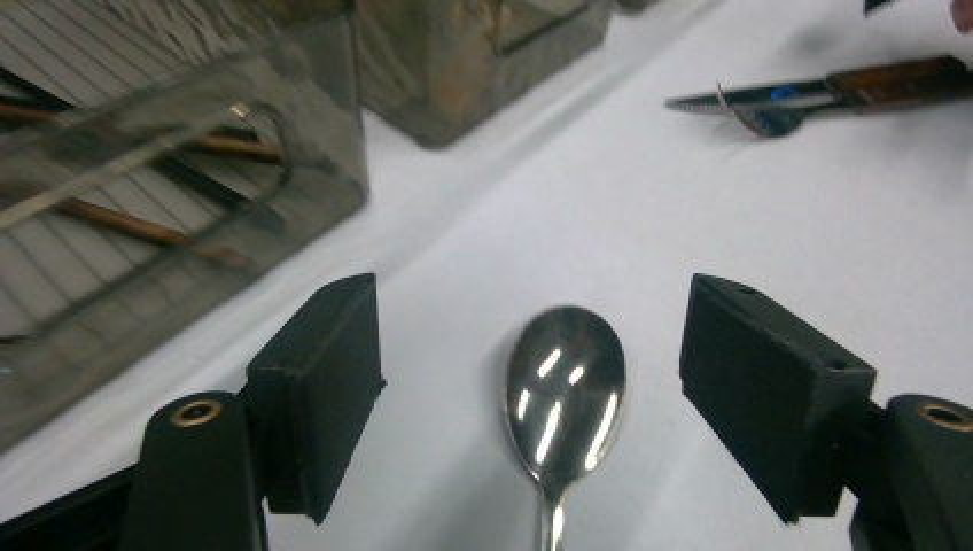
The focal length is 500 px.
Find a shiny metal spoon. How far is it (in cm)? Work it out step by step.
Position in the image: (565, 384)
Edge pixels: (510, 428), (613, 428)
Apparent span = 613 - 510 = 103 px
Physical span: about 3.1 cm
Distance = focal length * physical span / apparent span = 500 * 3.1 / 103 = 15.0 cm
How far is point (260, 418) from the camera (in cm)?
6.8
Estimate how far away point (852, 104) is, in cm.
26.8
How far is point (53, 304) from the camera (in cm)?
15.8
